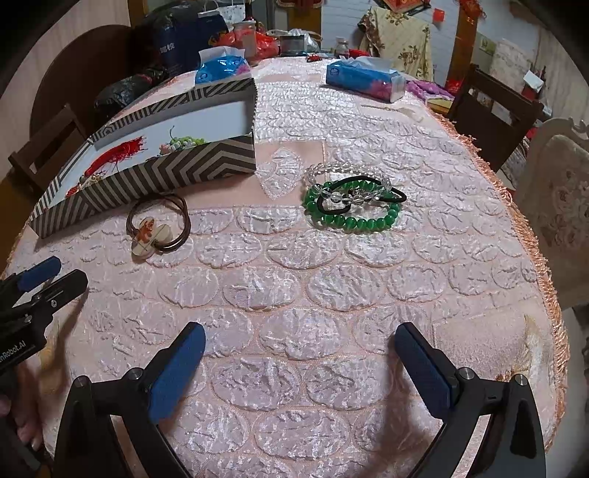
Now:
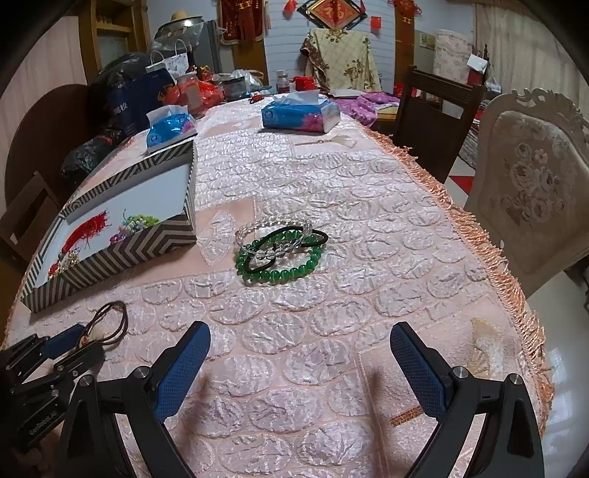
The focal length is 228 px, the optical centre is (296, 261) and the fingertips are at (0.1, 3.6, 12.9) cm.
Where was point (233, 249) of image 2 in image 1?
[300, 187]
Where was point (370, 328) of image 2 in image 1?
[444, 301]
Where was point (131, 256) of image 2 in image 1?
[171, 177]
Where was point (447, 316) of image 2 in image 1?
[505, 306]
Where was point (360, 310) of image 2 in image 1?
[436, 280]
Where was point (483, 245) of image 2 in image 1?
[534, 249]
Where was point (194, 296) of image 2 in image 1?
[249, 230]
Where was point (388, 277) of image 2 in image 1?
[461, 253]
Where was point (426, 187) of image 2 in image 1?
[489, 179]
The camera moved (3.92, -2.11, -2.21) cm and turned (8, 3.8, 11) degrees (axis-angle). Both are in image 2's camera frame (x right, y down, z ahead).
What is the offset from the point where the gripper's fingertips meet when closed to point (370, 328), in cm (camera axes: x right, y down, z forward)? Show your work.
Same point in image 1: (444, 301)
Lens distortion: too large to triangulate
Depth: about 14.2 cm
Right of the camera: about 5.0 cm
Down from the camera: about 4.5 cm
Offset = (right, down, depth) - fingertips = (5.0, 4.5, 14.2) - (0.1, 3.6, 12.9) = (4.9, 0.9, 1.3) cm
Would closing now pinch that exact spot? maybe
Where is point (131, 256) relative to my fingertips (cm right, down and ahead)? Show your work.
Same point in image 1: (171, 177)
Lens distortion: too large to triangulate
Depth: about 18.1 cm
Right of the camera: about -16.3 cm
Down from the camera: about -0.5 cm
Offset = (right, down, depth) - fingertips = (-16.3, -0.5, 18.1) - (0.1, 3.6, 12.9) = (-16.4, -4.1, 5.2) cm
Would closing now pinch that exact spot? no
